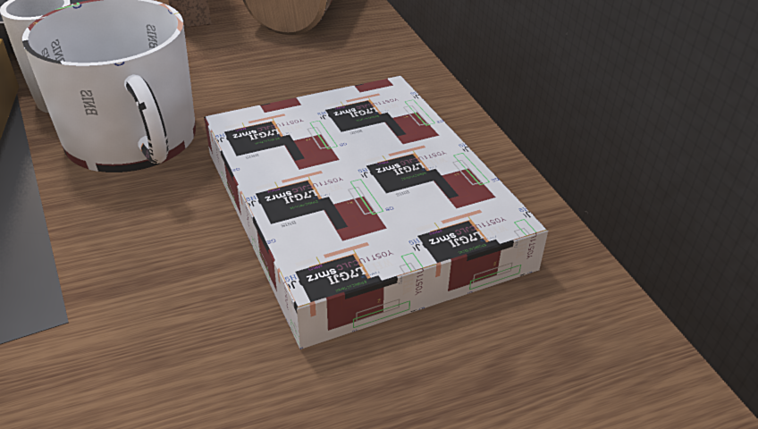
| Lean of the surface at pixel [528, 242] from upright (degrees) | 0 deg |
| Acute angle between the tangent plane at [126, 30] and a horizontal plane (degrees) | 88 deg |
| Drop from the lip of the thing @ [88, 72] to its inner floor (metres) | 0.066 m |
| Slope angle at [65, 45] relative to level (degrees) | 88 deg |
